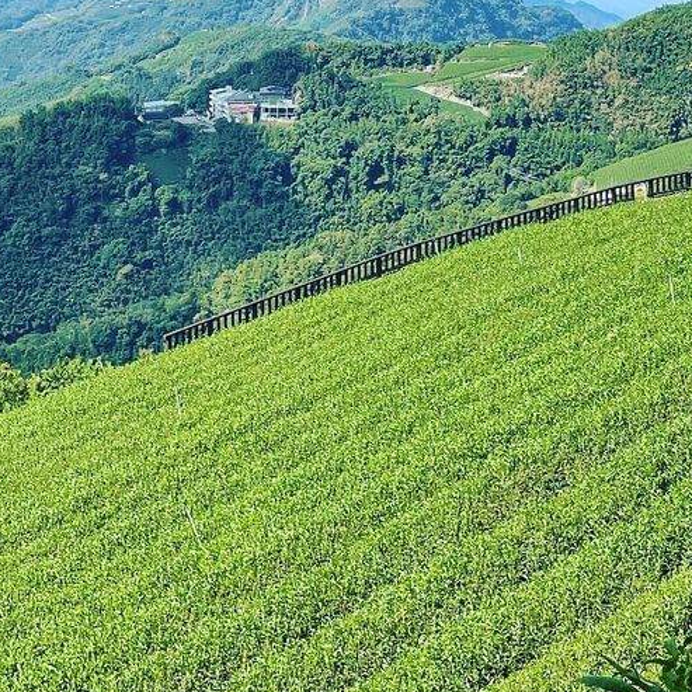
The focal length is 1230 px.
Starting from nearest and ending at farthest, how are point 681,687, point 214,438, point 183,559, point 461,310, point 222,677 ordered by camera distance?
point 681,687, point 222,677, point 183,559, point 214,438, point 461,310

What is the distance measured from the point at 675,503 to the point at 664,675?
11428 mm

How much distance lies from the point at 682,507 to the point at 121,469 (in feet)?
30.7

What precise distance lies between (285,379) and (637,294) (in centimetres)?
653

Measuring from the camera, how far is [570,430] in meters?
17.0

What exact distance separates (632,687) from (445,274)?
24.5 meters

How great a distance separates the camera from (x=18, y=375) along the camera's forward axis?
49.5m

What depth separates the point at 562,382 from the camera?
18.9m

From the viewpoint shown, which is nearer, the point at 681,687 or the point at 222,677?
the point at 681,687

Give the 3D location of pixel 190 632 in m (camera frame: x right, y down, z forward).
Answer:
(-1.72, 3.15, 13.64)

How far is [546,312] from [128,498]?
8.57 meters

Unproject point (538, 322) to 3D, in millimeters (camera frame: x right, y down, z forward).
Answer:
(3423, -434, 21993)

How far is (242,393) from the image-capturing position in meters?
22.1

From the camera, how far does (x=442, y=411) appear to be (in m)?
18.9

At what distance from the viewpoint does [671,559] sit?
42.9 feet

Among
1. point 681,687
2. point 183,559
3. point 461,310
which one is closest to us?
point 681,687

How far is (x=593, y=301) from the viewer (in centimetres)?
2241

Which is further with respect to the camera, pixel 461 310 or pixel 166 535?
pixel 461 310

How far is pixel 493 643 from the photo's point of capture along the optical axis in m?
12.1

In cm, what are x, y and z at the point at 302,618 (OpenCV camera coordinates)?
(-48, 296, 1351)

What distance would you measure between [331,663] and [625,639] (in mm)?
2996

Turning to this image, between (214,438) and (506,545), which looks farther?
(214,438)

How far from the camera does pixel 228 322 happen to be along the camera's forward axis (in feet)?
96.0
